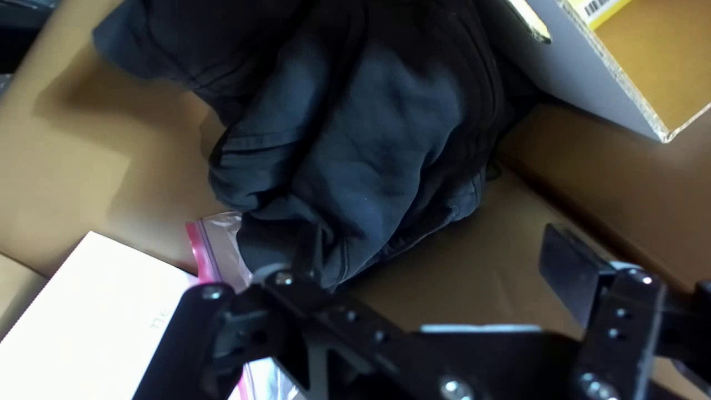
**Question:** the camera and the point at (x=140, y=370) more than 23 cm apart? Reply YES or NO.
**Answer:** YES.

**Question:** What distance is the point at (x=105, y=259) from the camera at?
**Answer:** 57.4 cm.

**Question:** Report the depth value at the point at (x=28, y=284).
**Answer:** 61.0 cm.

